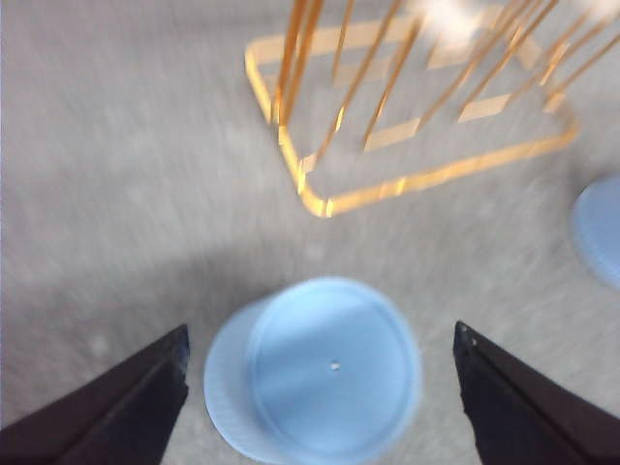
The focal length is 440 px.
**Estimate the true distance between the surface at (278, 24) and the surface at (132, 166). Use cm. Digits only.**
15.4

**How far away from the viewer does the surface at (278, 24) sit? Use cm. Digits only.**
33.0

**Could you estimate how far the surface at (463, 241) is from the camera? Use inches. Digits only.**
11.7

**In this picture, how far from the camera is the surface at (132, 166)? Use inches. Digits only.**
10.5

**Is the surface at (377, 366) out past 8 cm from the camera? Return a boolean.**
True

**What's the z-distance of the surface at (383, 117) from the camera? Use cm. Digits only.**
32.0

